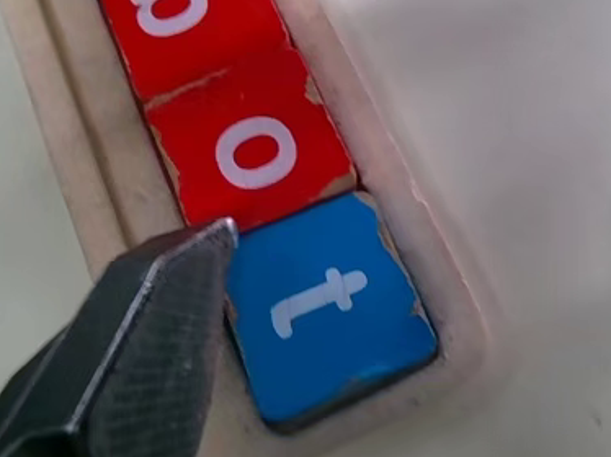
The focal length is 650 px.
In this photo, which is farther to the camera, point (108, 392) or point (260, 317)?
point (260, 317)

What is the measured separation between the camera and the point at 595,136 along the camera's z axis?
0.121 meters

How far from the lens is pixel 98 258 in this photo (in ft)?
0.381

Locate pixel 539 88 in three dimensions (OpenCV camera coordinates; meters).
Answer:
(0.047, -0.028, 0.124)

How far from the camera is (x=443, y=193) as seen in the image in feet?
0.390

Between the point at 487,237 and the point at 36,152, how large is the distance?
0.087m

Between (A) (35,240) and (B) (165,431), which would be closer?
(B) (165,431)

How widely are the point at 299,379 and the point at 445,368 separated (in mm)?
24

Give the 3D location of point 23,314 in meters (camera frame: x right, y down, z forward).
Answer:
(-0.049, 0.015, 0.119)

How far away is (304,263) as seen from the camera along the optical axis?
108 mm

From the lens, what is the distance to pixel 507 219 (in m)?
0.117

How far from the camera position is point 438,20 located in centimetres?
13.0

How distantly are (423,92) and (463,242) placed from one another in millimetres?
32

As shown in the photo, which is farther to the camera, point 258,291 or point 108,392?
point 258,291

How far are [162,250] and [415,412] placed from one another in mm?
52

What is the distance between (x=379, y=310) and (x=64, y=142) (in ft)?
0.216

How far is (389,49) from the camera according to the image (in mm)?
128

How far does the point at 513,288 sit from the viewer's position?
0.113 m

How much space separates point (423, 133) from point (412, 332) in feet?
0.132

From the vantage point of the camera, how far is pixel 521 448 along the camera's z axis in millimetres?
107

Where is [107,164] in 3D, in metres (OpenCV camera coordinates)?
(-0.036, -0.012, 0.120)
